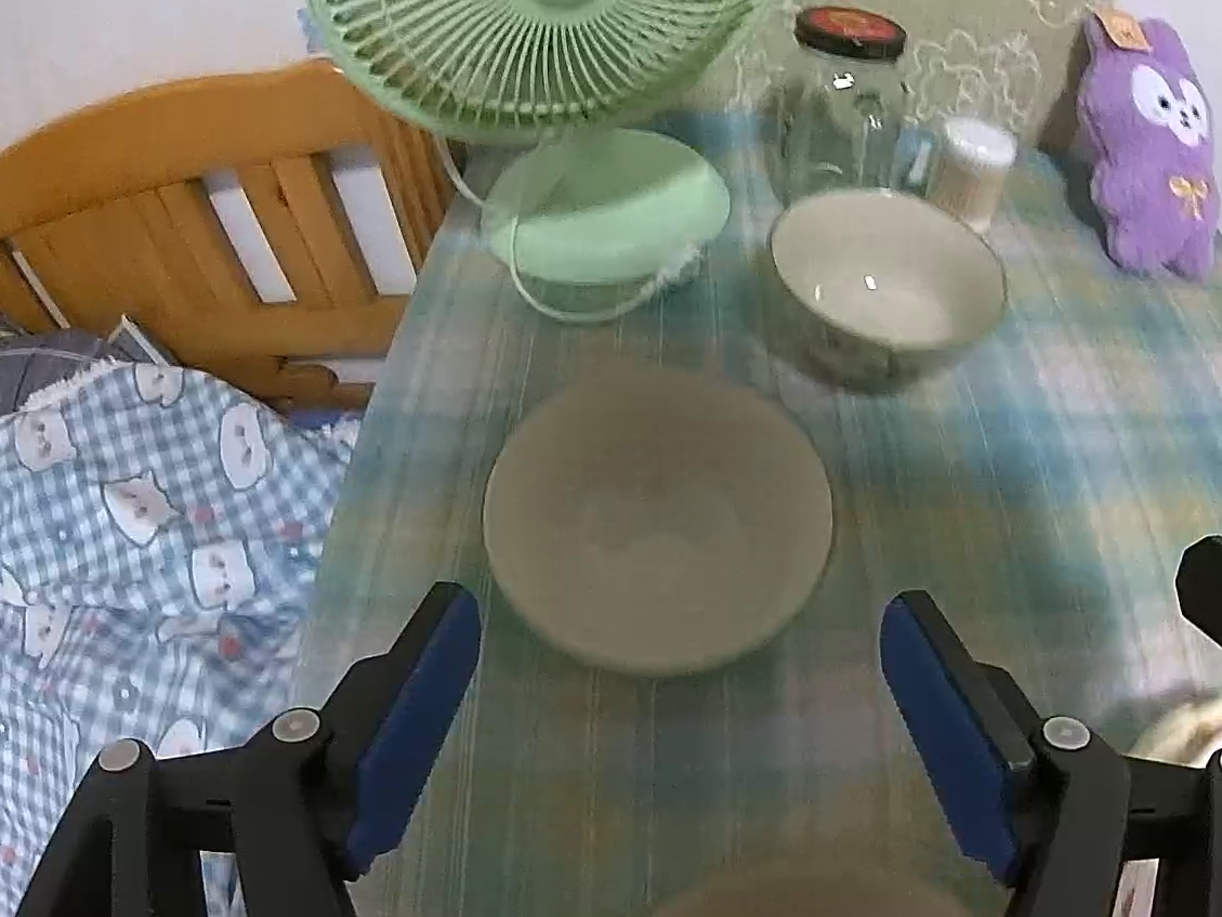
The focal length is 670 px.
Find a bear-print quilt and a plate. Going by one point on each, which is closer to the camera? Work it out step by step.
Bear-print quilt: at (202, 513), depth: about 56.5 cm
Plate: at (659, 509), depth: about 27.9 cm
Compare the depths: 27.9 < 56.5
Closer to the camera: plate
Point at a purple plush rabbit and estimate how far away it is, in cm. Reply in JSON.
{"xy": [1141, 103], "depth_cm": 37.6}
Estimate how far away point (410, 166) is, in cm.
50.8
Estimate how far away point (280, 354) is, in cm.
72.4
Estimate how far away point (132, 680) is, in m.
0.396
